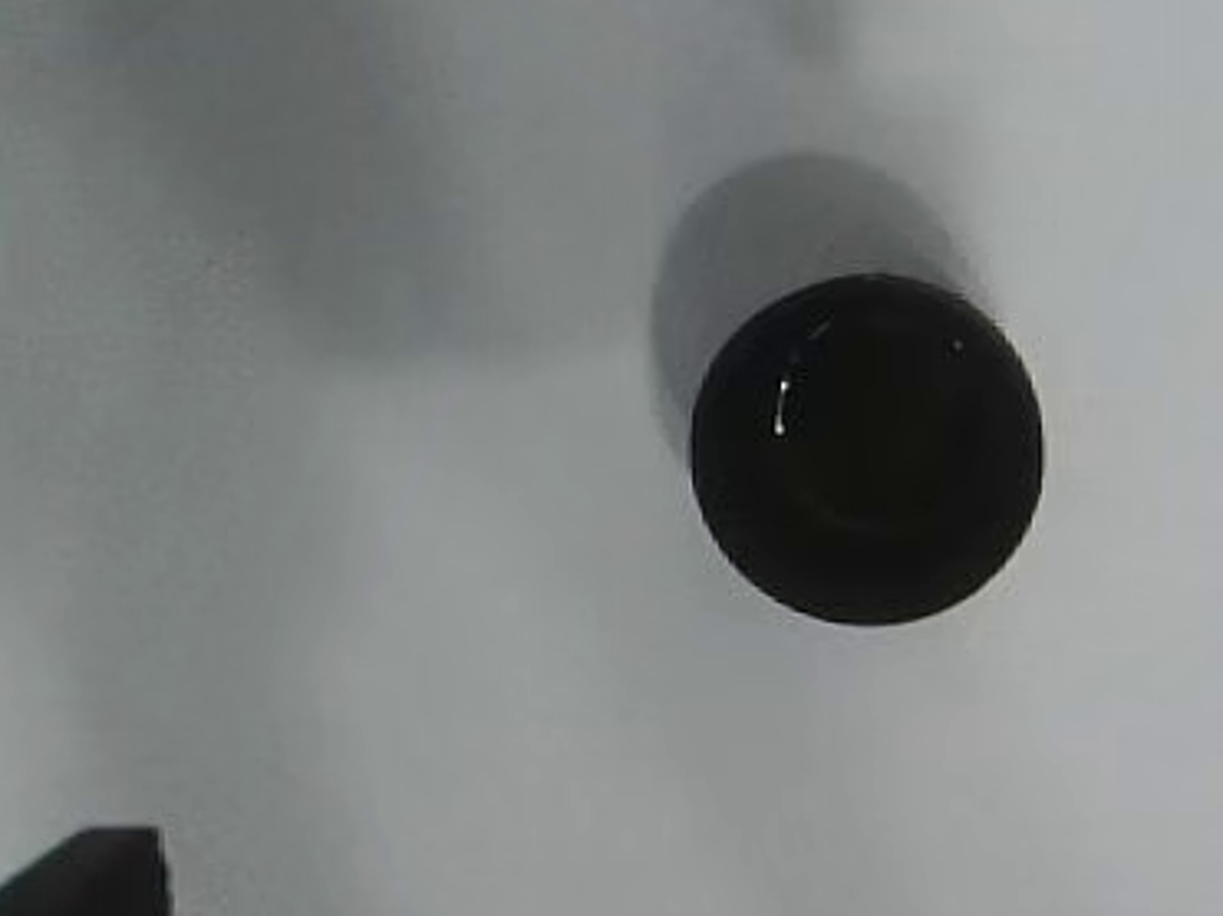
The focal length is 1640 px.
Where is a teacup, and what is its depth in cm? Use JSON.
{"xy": [865, 446], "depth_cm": 23.7}
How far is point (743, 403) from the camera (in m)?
0.24
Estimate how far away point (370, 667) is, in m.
0.28
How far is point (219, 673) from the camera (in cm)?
28.9
